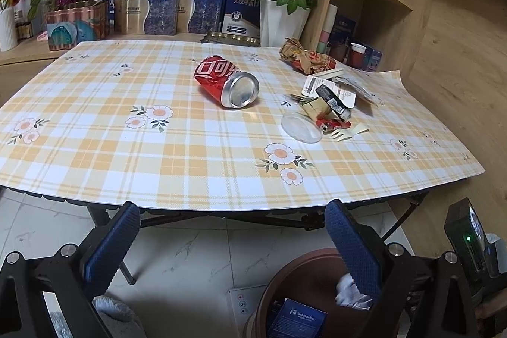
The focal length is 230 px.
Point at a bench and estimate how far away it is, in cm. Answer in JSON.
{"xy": [83, 119], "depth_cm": 26.7}
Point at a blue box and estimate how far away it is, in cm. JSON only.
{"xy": [296, 324], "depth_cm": 33.1}
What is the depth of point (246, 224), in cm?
73.4
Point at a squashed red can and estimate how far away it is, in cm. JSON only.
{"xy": [225, 80], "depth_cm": 32.0}
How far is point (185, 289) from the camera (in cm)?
52.3
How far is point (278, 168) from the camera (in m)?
0.257
